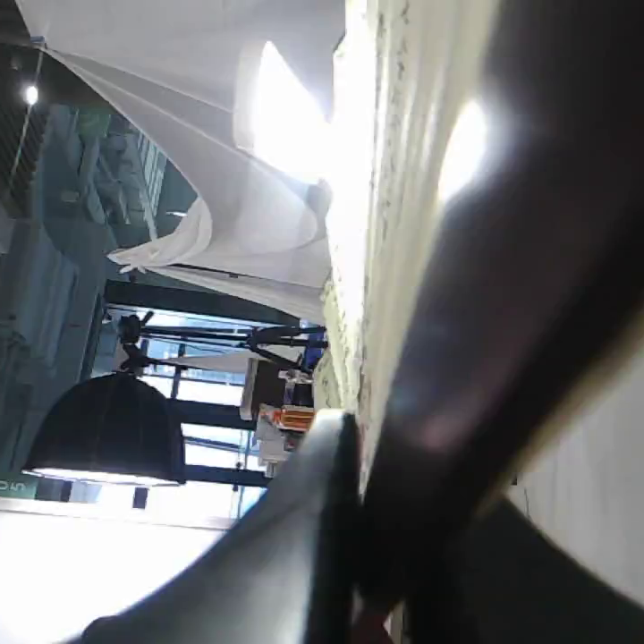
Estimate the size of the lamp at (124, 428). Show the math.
Real size ≈ 68.3 cm
Edges: (42, 422), (179, 433)
Apparent size = sqrt((179 - 42)^2 + (433 - 422)^2) = 137 px
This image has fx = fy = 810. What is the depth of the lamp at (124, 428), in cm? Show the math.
Depth = focal length * real size / apparent size = 810 * 68.3 / 137 = 403.8 cm
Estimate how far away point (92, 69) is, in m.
2.090
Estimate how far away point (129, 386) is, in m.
4.340
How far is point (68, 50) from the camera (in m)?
2.026
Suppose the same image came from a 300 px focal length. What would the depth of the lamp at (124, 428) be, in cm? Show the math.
Depth = focal length * real size / apparent size = 300 * 68.3 / 137 = 149.6 cm
